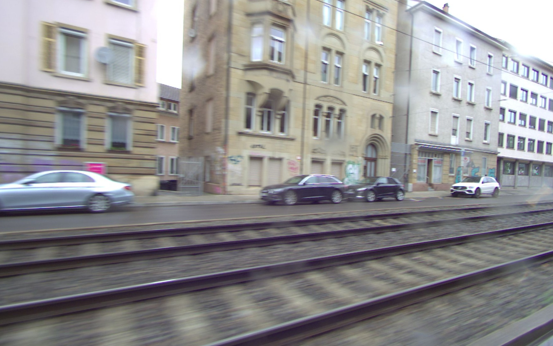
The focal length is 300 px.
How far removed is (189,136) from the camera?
22.7 meters

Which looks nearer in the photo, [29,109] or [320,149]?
[29,109]

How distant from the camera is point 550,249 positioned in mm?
5916

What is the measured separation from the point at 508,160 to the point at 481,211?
116ft

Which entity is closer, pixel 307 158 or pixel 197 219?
pixel 197 219

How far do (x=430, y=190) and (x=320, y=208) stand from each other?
18.8 m

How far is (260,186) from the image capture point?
48.6 feet

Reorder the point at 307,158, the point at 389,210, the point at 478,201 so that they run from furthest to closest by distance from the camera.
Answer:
the point at 307,158, the point at 478,201, the point at 389,210

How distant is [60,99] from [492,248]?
16.0m

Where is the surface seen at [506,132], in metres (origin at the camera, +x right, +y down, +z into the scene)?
(29.29, -4.97, 38.65)

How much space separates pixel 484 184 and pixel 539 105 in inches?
1186

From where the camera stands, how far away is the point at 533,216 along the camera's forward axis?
10.7 meters

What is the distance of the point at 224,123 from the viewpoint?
16.8 m

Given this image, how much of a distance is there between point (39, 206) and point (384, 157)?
21.3 meters

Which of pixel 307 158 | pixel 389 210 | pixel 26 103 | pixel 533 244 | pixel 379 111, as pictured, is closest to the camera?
pixel 533 244

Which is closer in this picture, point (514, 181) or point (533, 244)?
point (533, 244)

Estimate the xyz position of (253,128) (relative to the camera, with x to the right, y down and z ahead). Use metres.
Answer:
(-1.31, -2.50, 17.68)

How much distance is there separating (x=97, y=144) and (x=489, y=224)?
50.5ft

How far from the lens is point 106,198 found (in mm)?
10525

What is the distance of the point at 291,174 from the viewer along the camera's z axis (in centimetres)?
1912

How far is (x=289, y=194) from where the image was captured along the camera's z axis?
14.4 meters

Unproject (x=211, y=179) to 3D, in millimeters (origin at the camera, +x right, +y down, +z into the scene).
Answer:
(-3889, 358, 18205)

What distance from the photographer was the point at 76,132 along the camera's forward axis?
13671mm
